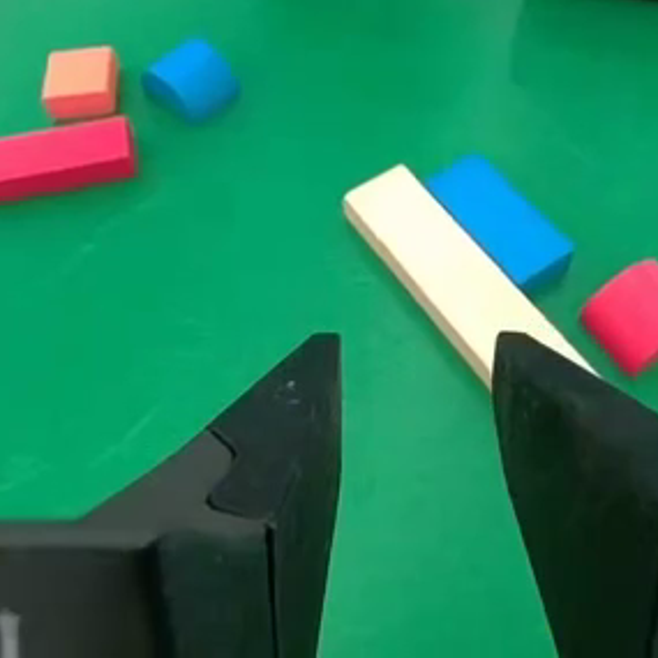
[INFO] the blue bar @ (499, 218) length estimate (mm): 61
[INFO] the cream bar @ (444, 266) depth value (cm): 27.8
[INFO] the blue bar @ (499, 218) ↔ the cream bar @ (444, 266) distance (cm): 3.3
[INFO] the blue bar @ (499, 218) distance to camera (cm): 29.1
